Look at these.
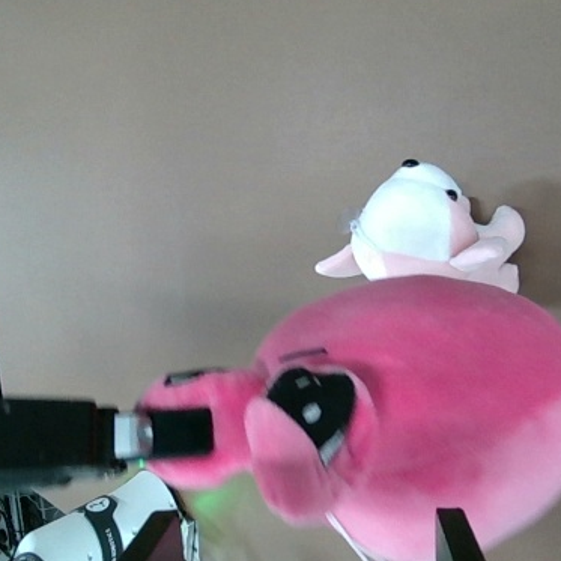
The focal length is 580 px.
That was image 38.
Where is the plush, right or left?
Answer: right
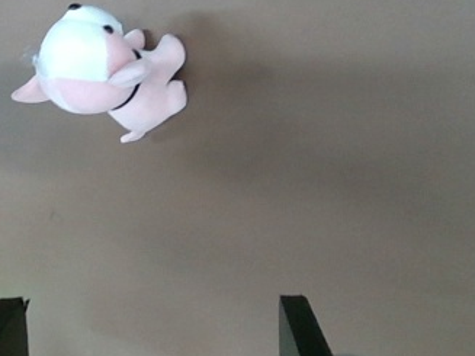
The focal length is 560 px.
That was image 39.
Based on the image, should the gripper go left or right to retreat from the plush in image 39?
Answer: right
